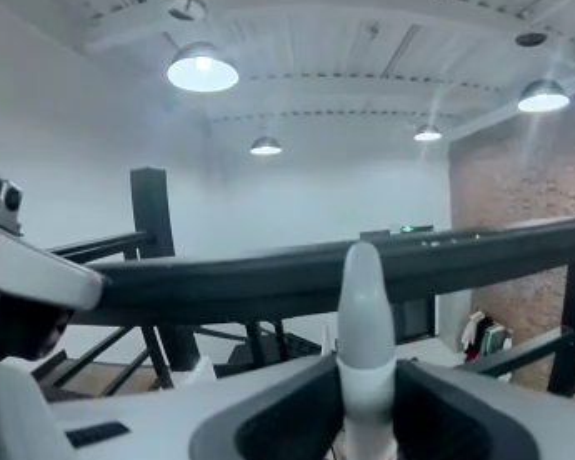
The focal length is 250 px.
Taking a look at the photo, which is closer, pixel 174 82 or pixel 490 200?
pixel 174 82

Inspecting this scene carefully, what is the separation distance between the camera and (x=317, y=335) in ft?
19.120

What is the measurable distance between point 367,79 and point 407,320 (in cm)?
581.5

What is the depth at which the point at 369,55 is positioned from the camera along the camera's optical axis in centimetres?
279.2

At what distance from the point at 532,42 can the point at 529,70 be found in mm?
1966

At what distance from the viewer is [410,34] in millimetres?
2188

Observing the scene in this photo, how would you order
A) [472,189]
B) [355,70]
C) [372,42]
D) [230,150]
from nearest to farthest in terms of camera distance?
[372,42] < [355,70] < [472,189] < [230,150]

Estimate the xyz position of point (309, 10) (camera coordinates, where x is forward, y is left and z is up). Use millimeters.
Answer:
(1749, -48, 1841)

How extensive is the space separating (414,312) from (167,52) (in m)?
7.221

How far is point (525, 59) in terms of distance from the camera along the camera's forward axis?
196.4 cm

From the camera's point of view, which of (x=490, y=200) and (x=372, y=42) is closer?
(x=372, y=42)

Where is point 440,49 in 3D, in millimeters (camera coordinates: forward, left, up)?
(2339, -1767, 2360)

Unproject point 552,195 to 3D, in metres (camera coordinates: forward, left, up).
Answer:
(2.222, -3.662, 0.501)

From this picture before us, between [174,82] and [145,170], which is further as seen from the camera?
[174,82]

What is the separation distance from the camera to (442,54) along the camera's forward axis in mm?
2441

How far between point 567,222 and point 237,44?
3.455 meters

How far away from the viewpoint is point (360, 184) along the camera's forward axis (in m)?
5.290

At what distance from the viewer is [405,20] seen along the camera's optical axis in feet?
5.560

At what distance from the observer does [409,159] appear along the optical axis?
5080 mm

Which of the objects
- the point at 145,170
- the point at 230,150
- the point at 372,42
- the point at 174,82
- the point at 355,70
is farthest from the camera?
the point at 230,150

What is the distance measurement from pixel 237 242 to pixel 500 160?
5.578 metres

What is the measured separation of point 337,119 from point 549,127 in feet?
13.304

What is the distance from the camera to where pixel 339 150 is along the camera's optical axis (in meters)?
5.216
